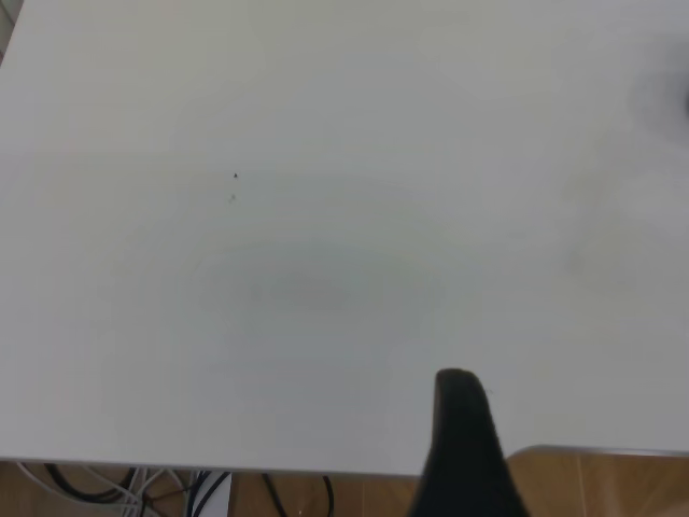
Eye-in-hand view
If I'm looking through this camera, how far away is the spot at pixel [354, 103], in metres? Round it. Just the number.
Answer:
0.58
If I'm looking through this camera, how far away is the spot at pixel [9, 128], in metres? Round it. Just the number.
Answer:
0.55
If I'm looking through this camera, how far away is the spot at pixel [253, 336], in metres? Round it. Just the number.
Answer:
0.49
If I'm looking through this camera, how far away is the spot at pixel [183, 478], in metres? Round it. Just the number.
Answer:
1.28
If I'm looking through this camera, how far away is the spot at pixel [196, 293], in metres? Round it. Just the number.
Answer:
0.50
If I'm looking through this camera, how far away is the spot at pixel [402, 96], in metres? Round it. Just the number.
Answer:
0.59
